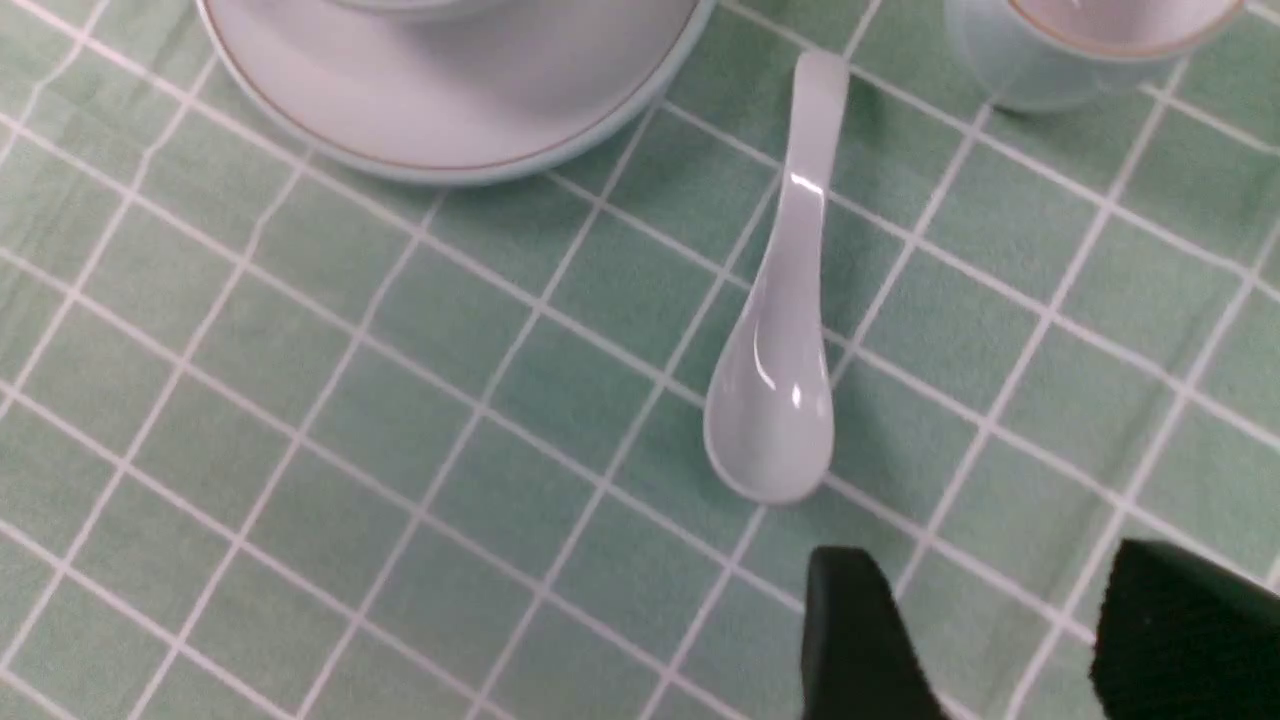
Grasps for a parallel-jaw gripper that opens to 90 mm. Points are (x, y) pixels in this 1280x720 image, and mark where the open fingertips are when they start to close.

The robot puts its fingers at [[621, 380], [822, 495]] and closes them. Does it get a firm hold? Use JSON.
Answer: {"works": false, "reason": "off_balance"}

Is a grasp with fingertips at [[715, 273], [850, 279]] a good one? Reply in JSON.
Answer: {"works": true}

